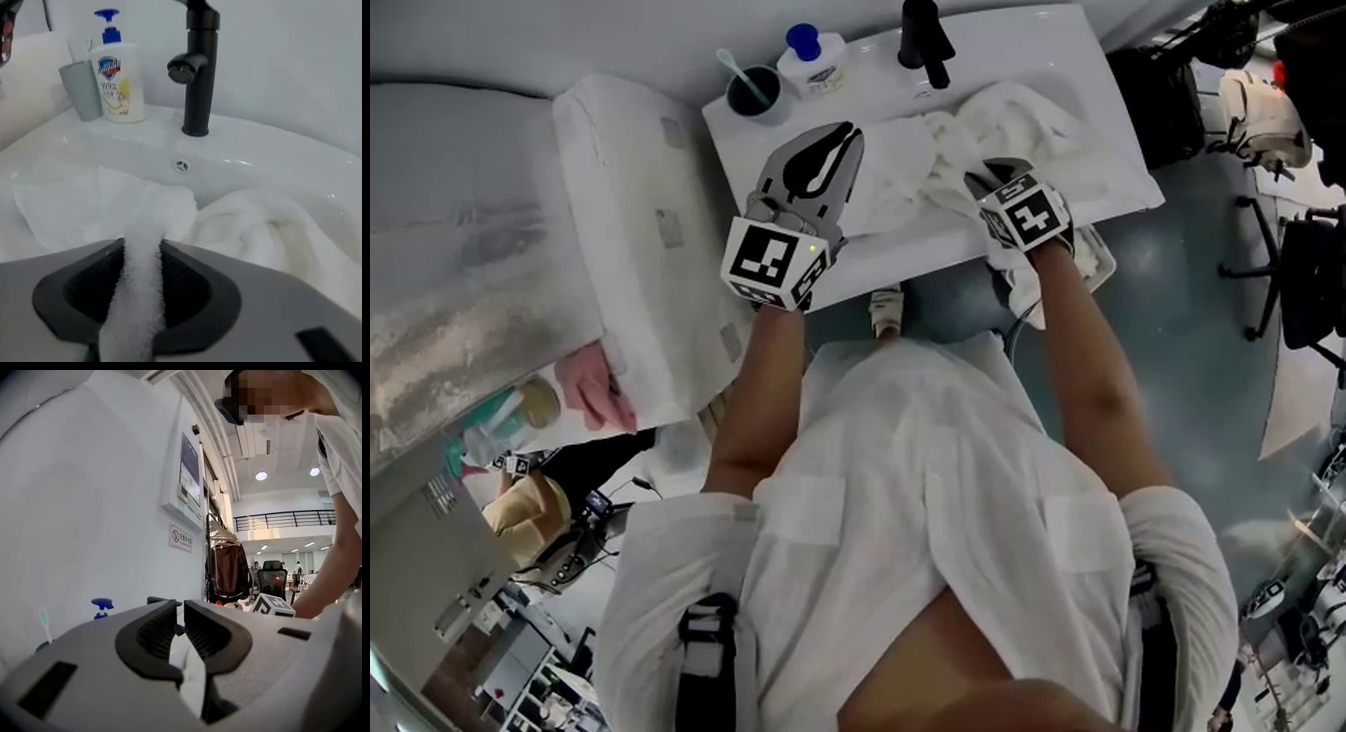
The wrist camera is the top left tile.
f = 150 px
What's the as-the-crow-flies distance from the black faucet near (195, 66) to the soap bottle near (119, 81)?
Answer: 159 millimetres
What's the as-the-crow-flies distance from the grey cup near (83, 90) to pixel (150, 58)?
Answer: 163 millimetres
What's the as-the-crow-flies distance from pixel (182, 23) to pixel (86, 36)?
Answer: 274 millimetres
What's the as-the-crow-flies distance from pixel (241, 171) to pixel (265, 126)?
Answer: 128 millimetres
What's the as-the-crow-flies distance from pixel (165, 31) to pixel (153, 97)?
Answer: 146 millimetres
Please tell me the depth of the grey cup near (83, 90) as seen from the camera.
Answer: 224 millimetres
